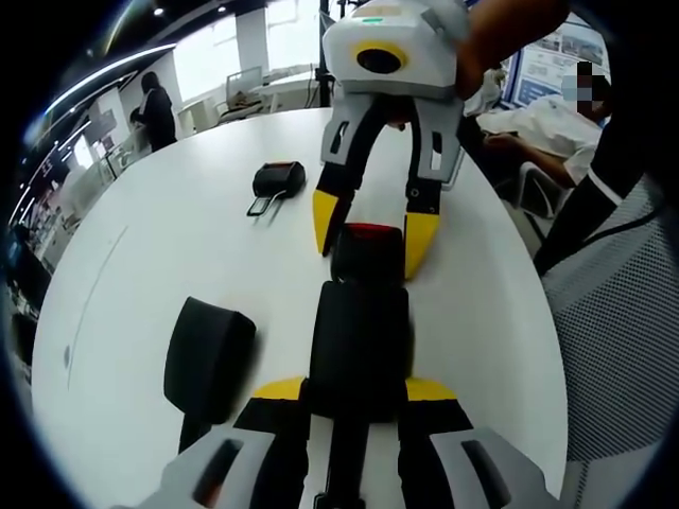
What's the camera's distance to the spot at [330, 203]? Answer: 15.9 cm
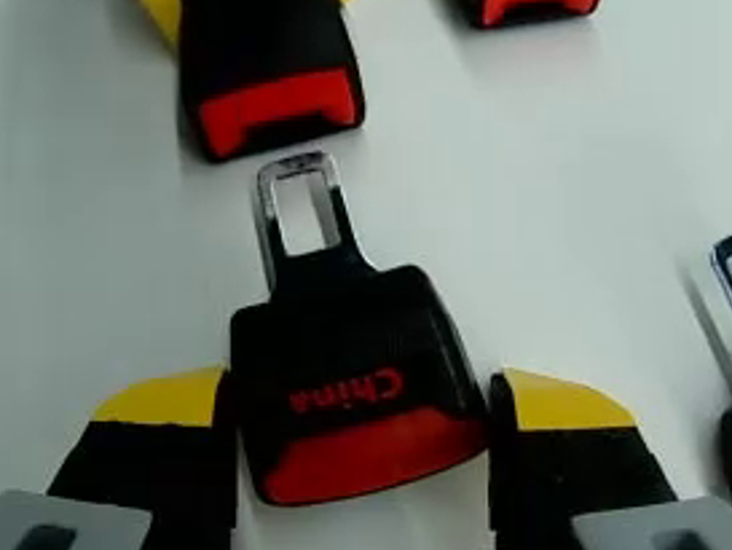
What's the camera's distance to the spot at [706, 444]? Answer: 12.8 cm
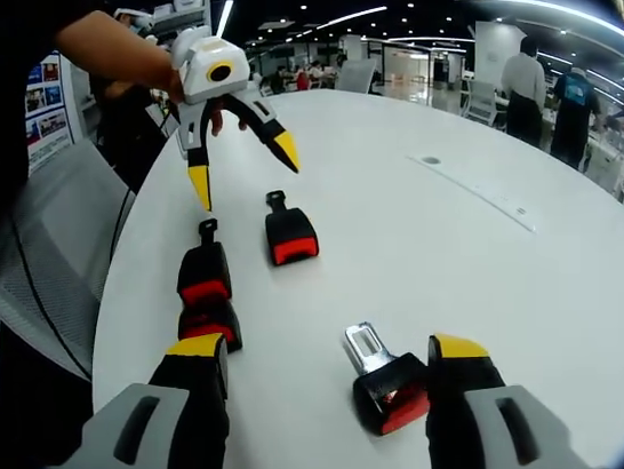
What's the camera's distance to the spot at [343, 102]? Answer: 106.1 cm
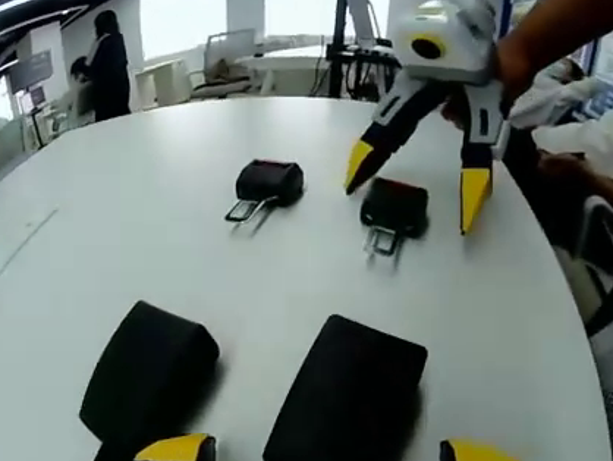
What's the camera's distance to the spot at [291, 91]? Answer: 218.9 cm
